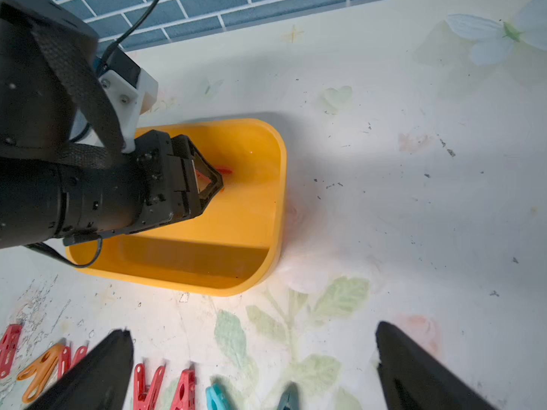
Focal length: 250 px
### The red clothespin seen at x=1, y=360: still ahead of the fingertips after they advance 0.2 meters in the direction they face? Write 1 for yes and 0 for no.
0

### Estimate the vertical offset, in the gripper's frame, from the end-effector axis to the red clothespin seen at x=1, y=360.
0.239 meters down

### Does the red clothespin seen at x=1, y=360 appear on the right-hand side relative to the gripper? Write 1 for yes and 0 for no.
0

